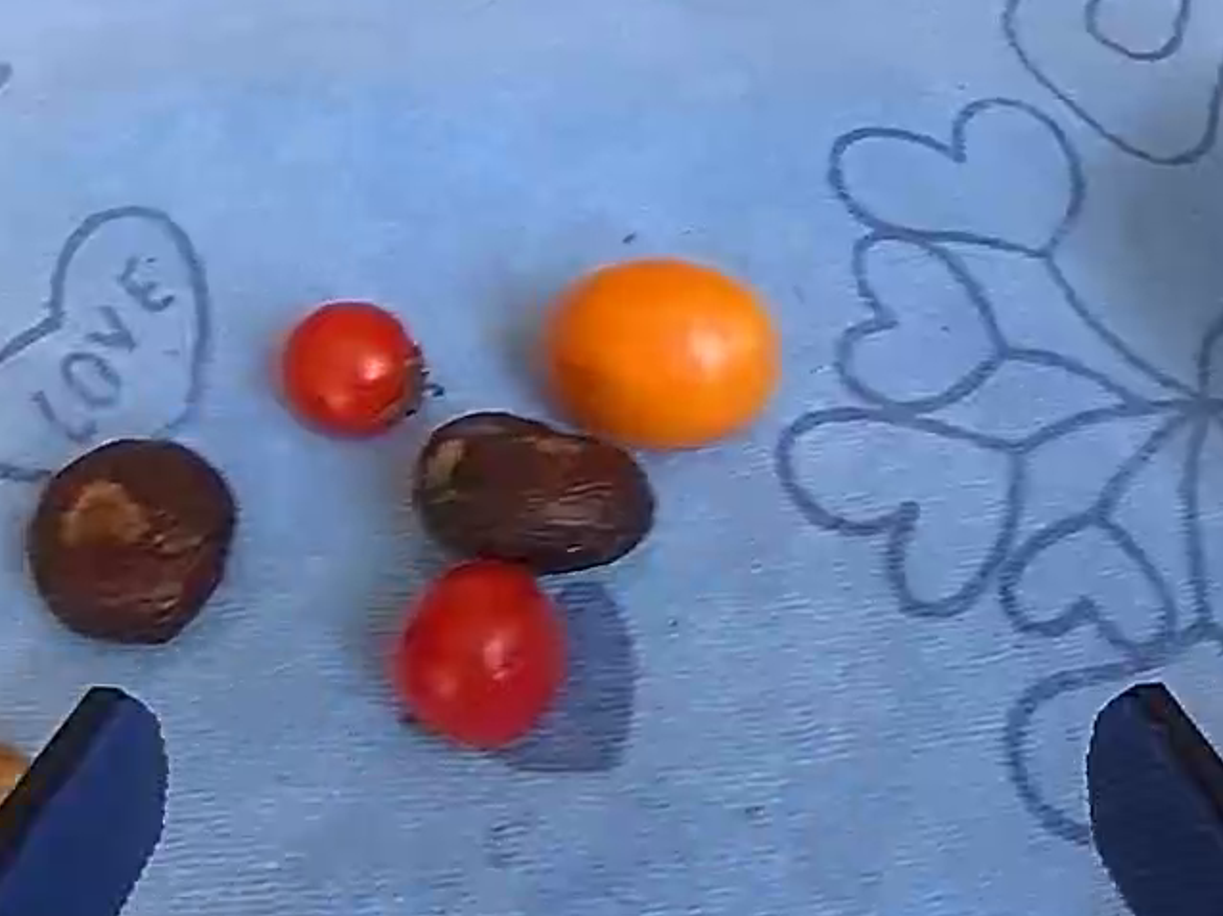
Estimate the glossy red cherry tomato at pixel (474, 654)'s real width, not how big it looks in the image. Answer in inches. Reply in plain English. 1.0 inches, roughly.
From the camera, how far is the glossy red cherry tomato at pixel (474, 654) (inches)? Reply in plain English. 6.9 inches or so.
